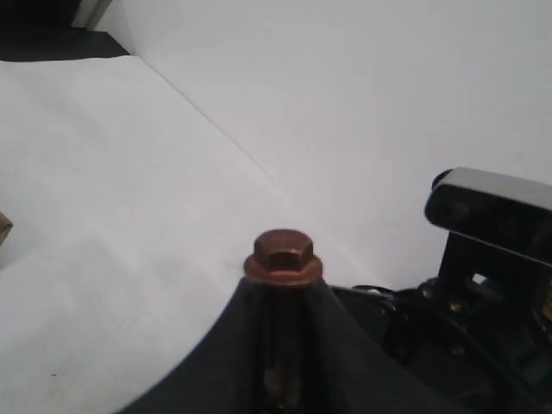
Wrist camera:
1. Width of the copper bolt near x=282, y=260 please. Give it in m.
0.019 m
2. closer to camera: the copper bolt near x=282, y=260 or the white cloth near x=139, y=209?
The copper bolt
